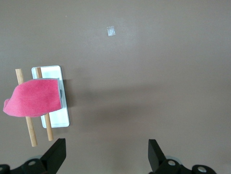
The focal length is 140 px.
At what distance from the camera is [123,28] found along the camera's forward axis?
1.620 ft

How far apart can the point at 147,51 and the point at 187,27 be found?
0.163m

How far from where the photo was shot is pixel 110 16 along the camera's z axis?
0.486 m

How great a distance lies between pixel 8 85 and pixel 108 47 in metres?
0.414

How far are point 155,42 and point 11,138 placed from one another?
69.2 centimetres

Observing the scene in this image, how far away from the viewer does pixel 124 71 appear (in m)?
0.523

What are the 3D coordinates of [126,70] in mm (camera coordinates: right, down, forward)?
(37, -68, 523)

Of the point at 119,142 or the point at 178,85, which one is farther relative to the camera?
the point at 119,142

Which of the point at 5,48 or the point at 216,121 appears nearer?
the point at 5,48

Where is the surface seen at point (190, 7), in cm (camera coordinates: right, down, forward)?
(25.5, -28.1, 48.0)

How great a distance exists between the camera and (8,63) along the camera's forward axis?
0.517 meters

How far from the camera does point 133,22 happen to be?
19.29 inches

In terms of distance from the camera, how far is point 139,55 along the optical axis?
51.3 centimetres

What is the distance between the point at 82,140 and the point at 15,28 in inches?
19.22

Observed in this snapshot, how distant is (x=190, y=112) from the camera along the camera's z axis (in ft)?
1.822

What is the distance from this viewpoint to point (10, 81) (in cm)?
53.0

